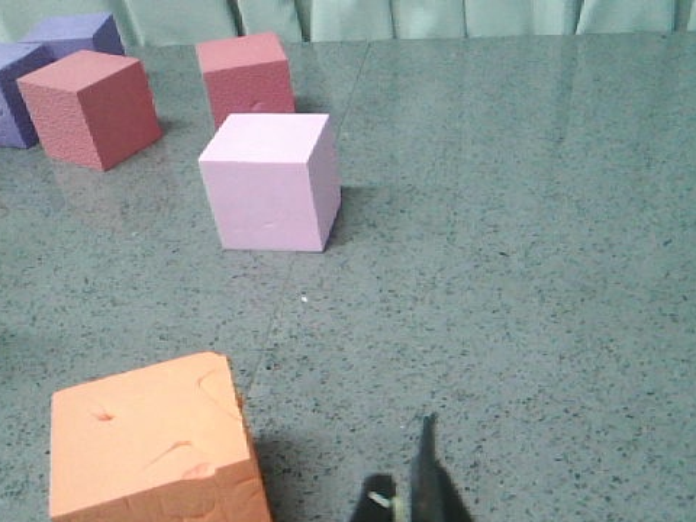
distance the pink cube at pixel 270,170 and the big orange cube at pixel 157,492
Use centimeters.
21.5 centimeters
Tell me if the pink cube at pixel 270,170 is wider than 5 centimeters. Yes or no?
Yes
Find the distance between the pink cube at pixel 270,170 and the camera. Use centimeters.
39.5 centimeters
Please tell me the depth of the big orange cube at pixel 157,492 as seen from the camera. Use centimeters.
23.2 centimeters
